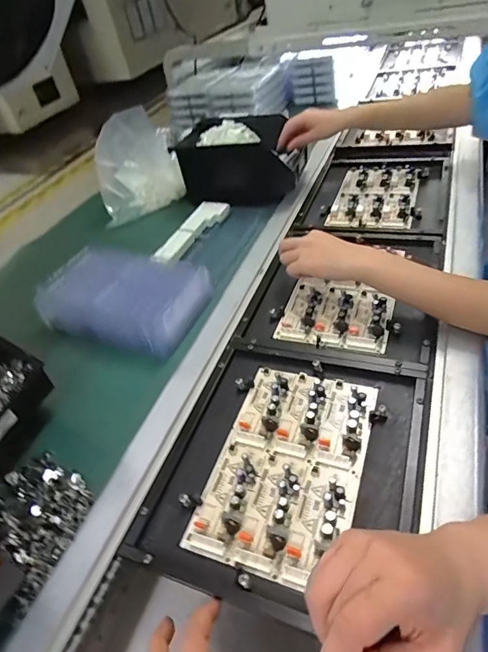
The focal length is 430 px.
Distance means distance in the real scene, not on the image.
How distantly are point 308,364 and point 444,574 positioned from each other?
26.8 cm

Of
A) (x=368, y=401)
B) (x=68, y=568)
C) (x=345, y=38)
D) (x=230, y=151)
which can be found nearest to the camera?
(x=68, y=568)

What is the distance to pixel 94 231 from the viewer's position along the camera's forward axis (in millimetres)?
783

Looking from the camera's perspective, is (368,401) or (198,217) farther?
(198,217)

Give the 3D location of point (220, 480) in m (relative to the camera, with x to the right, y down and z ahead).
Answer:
(-0.022, 0.150, 0.415)

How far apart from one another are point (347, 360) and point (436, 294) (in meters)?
0.123

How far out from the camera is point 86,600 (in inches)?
14.11

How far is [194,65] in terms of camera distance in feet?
4.060

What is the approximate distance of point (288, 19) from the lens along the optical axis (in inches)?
44.47

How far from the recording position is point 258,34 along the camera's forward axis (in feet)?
3.579

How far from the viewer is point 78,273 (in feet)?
2.016

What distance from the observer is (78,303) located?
560 millimetres

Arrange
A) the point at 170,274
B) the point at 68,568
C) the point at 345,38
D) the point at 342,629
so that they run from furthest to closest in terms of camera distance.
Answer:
the point at 345,38 → the point at 170,274 → the point at 68,568 → the point at 342,629

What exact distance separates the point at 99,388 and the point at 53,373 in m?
0.083

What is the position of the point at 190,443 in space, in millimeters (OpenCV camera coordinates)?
(-58, 127, 460)

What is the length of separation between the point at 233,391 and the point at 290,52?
97.4 cm

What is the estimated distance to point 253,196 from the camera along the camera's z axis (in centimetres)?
79.3

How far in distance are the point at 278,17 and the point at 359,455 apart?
3.910 feet

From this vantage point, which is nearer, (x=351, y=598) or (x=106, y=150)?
(x=351, y=598)

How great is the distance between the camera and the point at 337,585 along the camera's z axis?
257 mm

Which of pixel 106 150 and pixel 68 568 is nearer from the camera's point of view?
pixel 68 568

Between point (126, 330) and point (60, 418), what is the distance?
12.9 centimetres

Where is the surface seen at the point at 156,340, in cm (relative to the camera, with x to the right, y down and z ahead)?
(-11.0, 1.8, 53.7)
